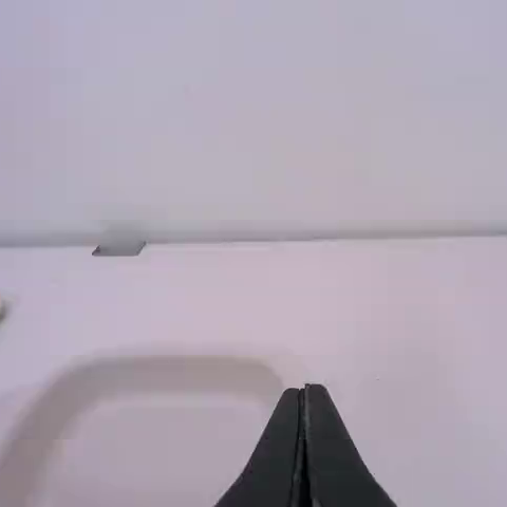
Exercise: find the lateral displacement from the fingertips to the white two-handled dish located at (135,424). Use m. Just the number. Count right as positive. -0.131
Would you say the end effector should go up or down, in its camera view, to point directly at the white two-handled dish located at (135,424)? down
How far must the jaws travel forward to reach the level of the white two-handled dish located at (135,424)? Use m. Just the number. 0.159
